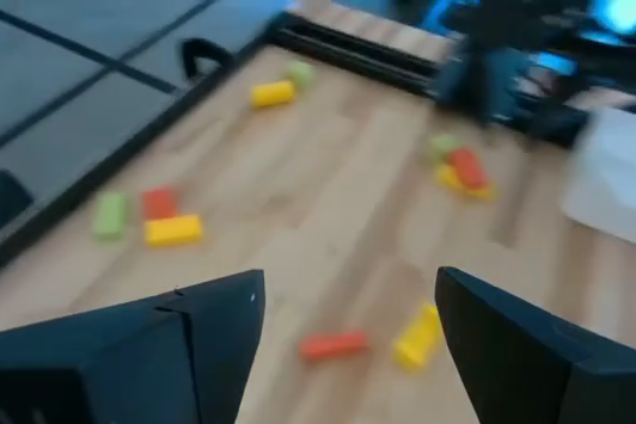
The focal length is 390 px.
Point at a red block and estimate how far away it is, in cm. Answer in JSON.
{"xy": [159, 202], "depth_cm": 46.7}
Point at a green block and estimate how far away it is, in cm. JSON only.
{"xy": [111, 214], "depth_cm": 45.6}
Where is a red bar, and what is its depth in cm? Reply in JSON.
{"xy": [464, 161], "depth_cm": 50.4}
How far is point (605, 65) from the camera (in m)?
0.272
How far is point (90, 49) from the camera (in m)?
2.151
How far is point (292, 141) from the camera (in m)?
0.555
